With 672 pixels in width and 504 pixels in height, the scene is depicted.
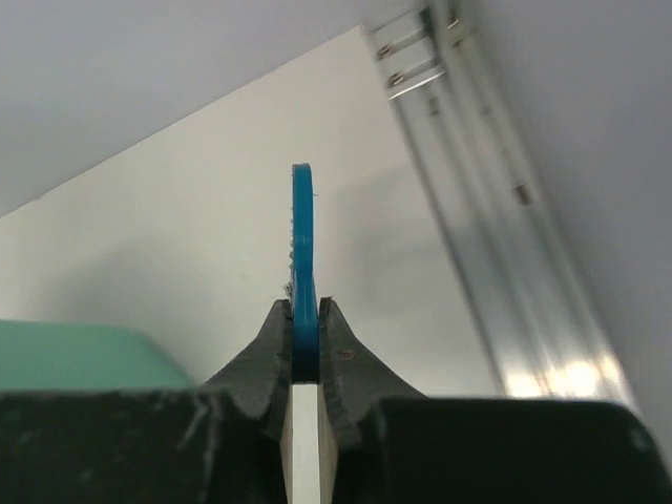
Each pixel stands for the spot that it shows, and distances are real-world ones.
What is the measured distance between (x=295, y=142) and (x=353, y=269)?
131 mm

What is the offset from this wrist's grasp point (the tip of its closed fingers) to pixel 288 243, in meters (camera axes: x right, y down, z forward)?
(-0.033, -0.026, 0.244)

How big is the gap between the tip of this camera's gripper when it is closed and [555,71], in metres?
0.21

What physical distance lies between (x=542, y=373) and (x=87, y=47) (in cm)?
41.4

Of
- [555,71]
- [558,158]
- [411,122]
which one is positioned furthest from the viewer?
[411,122]

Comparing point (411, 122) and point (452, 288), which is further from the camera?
point (411, 122)

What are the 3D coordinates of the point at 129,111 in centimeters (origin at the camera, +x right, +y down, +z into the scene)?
(-19.4, -13.2, 40.8)

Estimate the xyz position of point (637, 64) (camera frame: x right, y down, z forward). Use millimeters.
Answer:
(118, -74, 181)

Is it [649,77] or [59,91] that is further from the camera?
[59,91]

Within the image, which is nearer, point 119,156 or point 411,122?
point 411,122

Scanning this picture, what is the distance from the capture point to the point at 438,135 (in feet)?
1.28

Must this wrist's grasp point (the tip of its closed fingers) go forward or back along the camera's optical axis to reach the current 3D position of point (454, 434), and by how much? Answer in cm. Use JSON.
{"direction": "back", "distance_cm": 11.8}

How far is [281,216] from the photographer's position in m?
0.40

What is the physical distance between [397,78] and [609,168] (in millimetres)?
222

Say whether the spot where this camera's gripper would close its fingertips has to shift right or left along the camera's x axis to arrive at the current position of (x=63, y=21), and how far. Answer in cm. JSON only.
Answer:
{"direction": "left", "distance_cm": 17.9}

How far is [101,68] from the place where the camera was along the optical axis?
34.8 centimetres

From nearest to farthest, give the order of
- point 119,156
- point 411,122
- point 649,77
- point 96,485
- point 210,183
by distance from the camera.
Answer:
point 96,485 < point 649,77 < point 411,122 < point 210,183 < point 119,156

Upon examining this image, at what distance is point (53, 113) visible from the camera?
1.236 ft

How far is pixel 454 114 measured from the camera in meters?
0.40

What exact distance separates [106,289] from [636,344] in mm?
449

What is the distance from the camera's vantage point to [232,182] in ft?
1.38

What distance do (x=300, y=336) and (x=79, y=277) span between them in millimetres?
440

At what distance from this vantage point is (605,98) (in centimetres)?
21.4

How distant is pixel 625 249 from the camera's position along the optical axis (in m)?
0.25

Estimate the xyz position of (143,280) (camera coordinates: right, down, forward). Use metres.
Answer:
(-0.191, 0.028, 0.432)

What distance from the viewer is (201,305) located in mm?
407

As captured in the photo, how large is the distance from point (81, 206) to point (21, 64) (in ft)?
0.60
